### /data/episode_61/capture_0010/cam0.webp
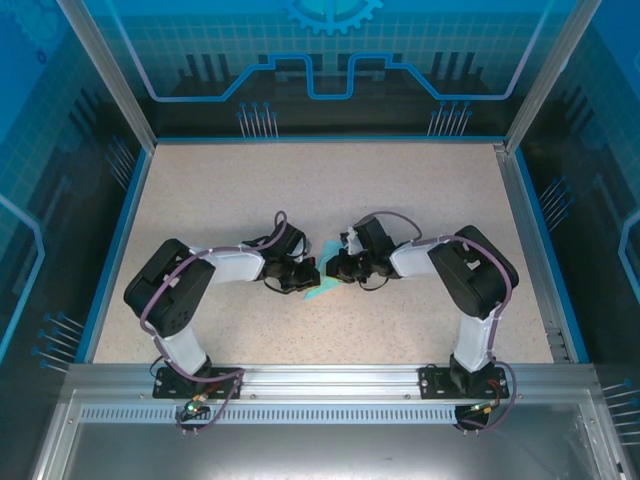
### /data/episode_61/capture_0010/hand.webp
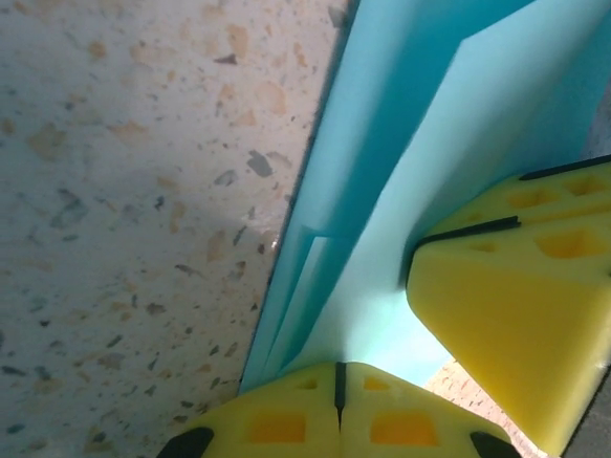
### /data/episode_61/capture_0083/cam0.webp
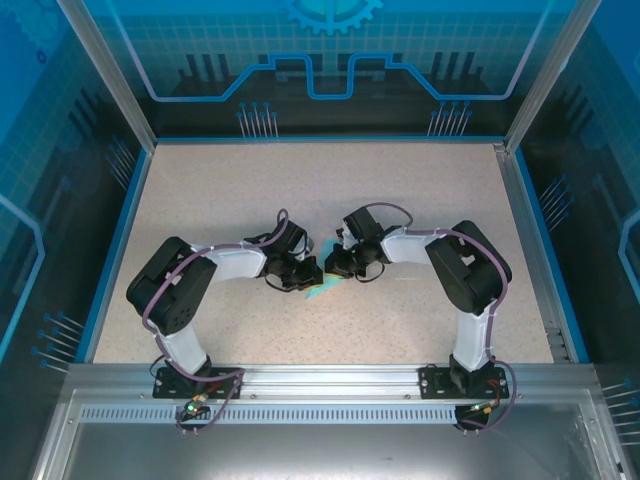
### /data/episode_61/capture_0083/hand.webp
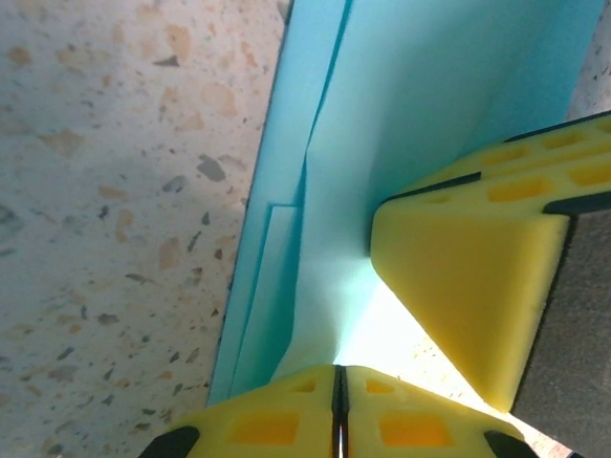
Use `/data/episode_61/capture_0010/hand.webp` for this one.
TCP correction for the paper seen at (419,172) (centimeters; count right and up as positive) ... +1.5, +4.7
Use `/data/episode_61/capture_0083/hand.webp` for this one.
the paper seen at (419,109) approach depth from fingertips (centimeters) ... 2.0
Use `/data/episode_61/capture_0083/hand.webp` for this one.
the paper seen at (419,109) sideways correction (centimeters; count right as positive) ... +1.6
